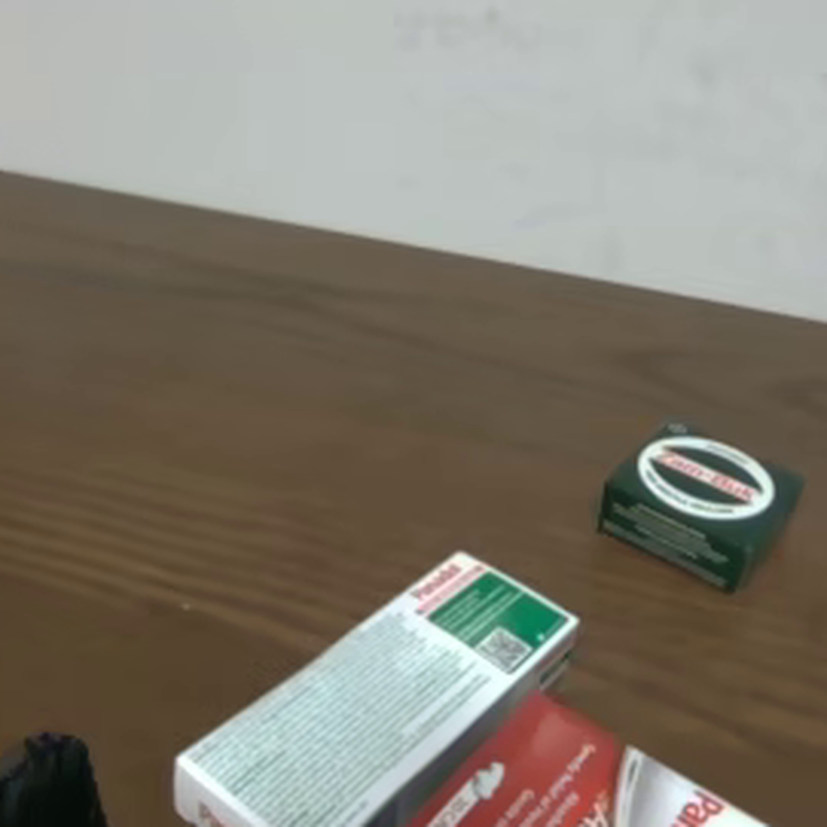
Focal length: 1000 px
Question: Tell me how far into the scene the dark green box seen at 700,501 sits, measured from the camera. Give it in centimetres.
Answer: Estimated at 38.9 cm.

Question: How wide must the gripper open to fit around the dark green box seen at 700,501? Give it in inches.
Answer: I'd say 2.6 in.

